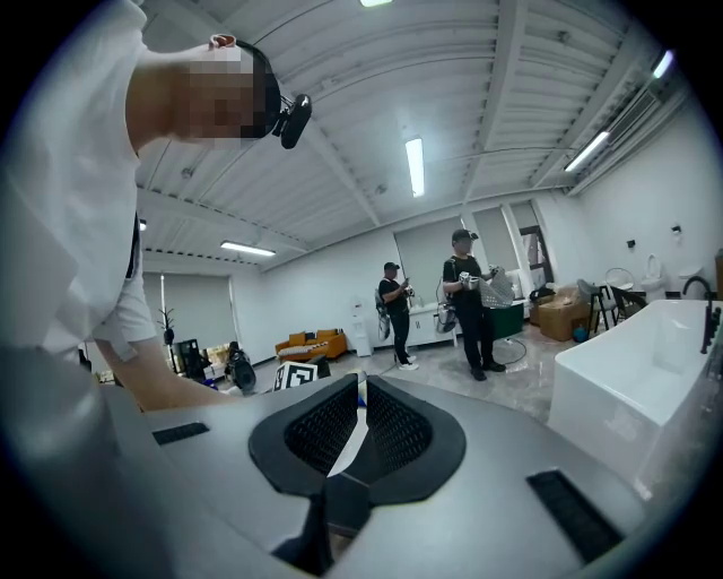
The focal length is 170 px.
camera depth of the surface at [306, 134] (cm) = 118
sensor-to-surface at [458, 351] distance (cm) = 250
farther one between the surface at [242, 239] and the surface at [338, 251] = surface at [338, 251]
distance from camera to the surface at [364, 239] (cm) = 376
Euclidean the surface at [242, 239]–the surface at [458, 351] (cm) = 445
